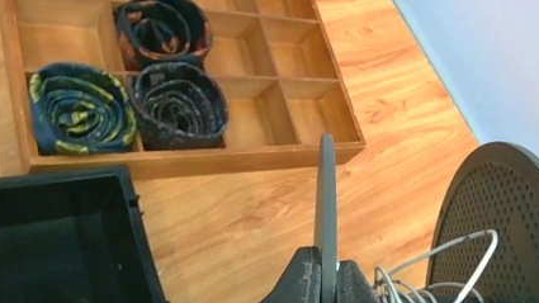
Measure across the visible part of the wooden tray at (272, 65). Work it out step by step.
Real size ≈ 35.1 cm
Edge pixels: (3, 41), (334, 59)
Size in the image = √((334 - 3)² + (59 - 41)²) = 331 px
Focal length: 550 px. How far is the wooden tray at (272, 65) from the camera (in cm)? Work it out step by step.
Distance from the camera = focal length × real size / size in the image = 550 × 35.1 / 331 = 58.3 cm
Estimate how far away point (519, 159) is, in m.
0.176
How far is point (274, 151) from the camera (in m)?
0.560
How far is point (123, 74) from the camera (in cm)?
50.2
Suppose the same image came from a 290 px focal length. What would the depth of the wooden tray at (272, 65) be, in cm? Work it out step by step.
Distance from the camera = focal length × real size / size in the image = 290 × 35.1 / 331 = 30.8 cm
